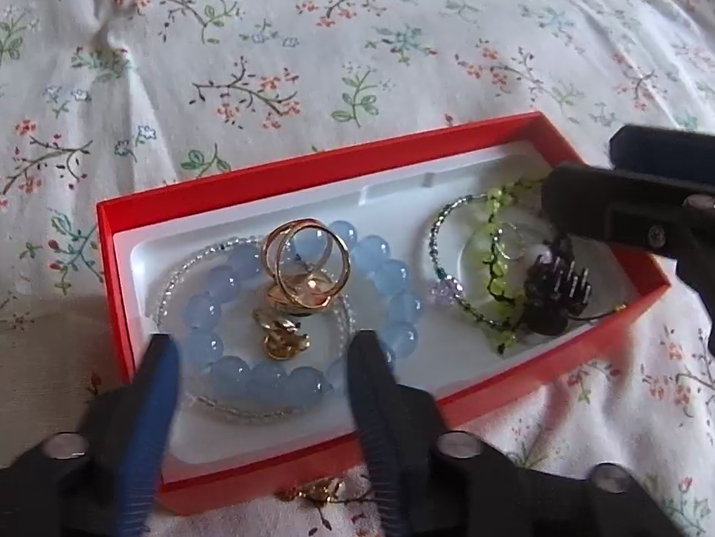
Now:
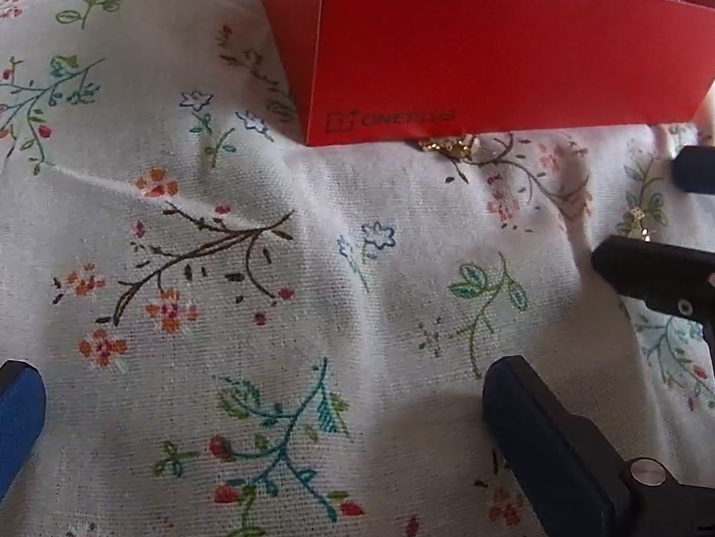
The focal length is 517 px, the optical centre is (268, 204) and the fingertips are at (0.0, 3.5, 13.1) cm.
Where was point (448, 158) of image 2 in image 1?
[313, 504]
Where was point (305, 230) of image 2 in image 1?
out of view
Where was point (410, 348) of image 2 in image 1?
out of view
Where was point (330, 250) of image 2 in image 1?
out of view
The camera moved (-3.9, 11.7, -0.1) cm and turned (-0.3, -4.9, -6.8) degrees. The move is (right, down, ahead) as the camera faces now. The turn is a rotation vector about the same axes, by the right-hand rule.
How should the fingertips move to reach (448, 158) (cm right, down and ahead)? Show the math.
Same point in image 1: (313, 504)
Lens distortion: too large to triangulate
Depth by eye ≈ 15.2 cm
Right of the camera ≈ 5.5 cm
Down from the camera ≈ -1.4 cm
From the fingertips = (right, down, depth) - fingertips = (5.5, -1.4, 15.2) - (0.0, 3.5, 13.1) = (5.5, -4.9, 2.1) cm
Between the fingers? no
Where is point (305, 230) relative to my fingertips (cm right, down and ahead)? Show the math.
Same point in image 1: out of view, so can't triangulate
Depth by eye ≈ 12.7 cm
Right of the camera = (x - centre x) × depth / focal length = (305 - 268) × 12.7 / 517 = 0.9 cm
Down from the camera = (y - centre y) × depth / focal length = (230 - 204) × 12.7 / 517 = 0.6 cm
From the fingertips = (right, down, depth) - fingertips = (0.9, 0.6, 12.7) - (0.0, 3.5, 13.1) = (0.9, -2.9, -0.4) cm
Between the fingers? no
